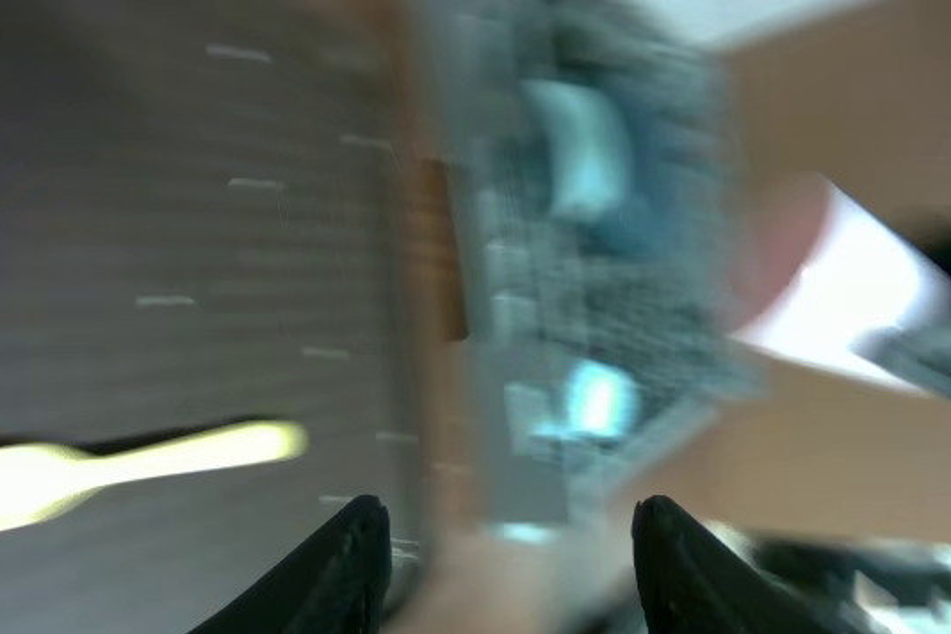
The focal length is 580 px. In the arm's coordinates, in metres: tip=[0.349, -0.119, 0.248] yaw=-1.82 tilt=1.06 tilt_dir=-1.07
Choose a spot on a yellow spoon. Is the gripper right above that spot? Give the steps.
Yellow spoon: pixel (11, 487)
Where the gripper would land: (38, 457)
Error right in the picture: about -0.007 m
Error up in the picture: about -0.011 m
Picture right, in the arm's axes = (cos(yaw), sin(yaw)) = (cos(-1.82), sin(-1.82)) = (-0.247, -0.969)
Picture up, in the arm's axes = (-sin(yaw), cos(yaw)) = (0.969, -0.247)
Move = error right * picture right + error up * picture up = -0.007 * (-0.247, -0.969) + (-0.011) * (0.969, -0.247) = (-0.009, 0.009) m
New position = tip + move = (0.349, -0.119) + (-0.009, 0.009) = (0.340, -0.110) m
Length of the move = sqrt((-0.009)^2 + 0.009^2) = 0.013 m
Lined up (within 0.02 m)? 0.013 < 0.02, so yes
